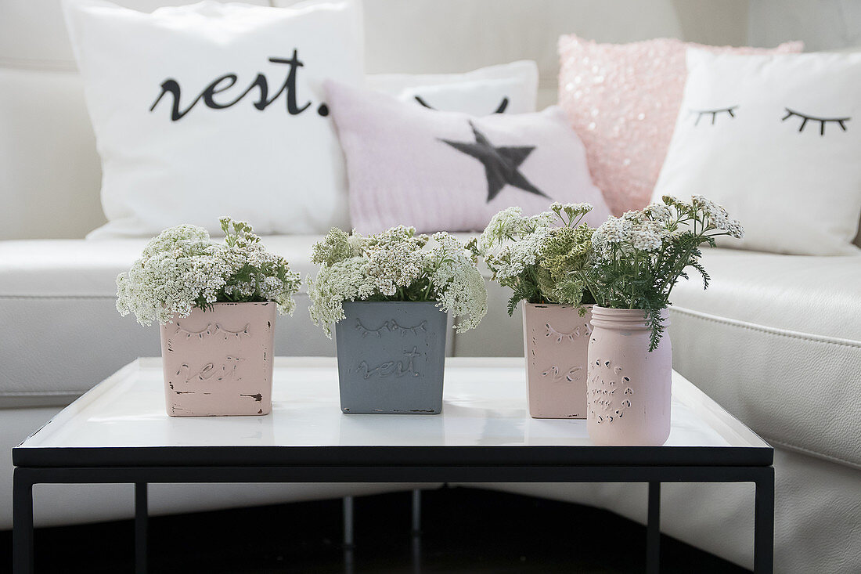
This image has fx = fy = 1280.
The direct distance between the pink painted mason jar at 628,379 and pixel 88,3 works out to 1.7 metres.
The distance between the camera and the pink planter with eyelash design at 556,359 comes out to 1.7 metres.
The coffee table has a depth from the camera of 1.5 metres.
